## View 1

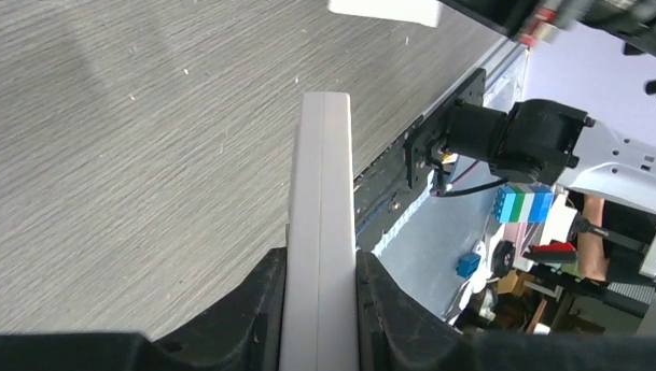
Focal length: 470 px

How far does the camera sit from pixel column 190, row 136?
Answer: about 270 millimeters
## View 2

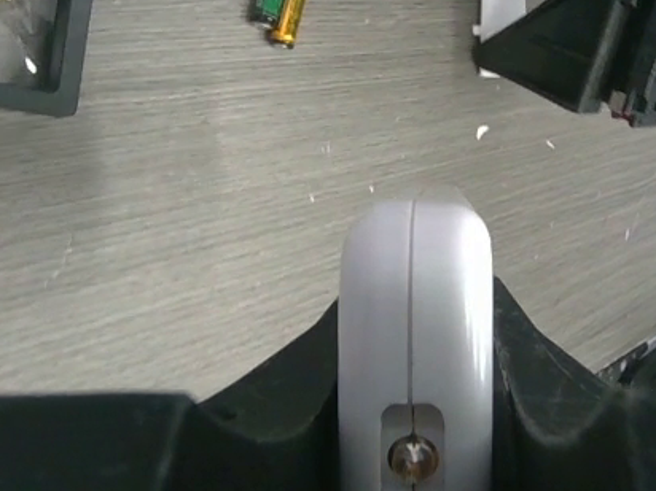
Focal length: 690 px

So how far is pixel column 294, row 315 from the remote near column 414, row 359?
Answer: about 247 millimeters
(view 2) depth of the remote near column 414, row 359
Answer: about 71 millimeters
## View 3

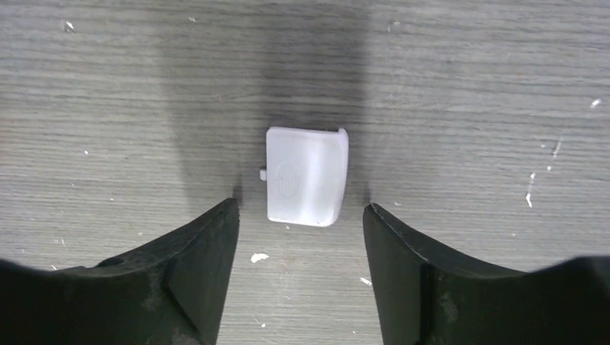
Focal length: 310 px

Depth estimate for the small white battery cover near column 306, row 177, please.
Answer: about 140 millimeters
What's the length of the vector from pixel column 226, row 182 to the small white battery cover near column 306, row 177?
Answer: about 38 millimeters
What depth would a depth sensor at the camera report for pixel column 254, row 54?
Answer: about 118 millimeters
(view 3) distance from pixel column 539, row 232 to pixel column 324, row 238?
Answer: about 116 millimeters
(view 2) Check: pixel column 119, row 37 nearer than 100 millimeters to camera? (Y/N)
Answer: N
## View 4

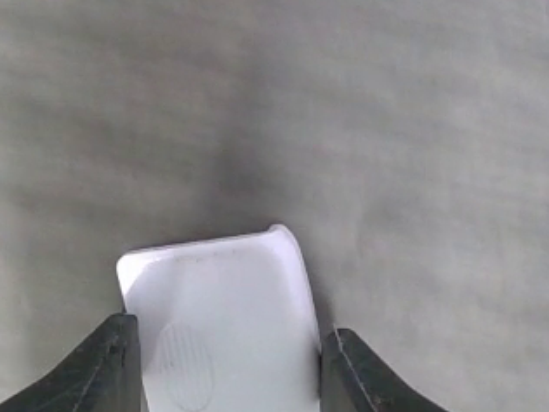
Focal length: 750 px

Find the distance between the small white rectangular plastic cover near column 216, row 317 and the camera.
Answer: about 144 millimeters
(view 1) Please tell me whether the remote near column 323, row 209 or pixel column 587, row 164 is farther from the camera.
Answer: pixel column 587, row 164
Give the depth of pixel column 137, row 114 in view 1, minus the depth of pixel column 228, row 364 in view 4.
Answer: 94 millimeters
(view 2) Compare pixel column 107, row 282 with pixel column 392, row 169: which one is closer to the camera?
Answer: pixel column 107, row 282
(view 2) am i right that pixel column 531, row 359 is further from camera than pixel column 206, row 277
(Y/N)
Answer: N
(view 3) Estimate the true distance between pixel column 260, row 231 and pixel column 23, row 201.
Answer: about 117 millimeters
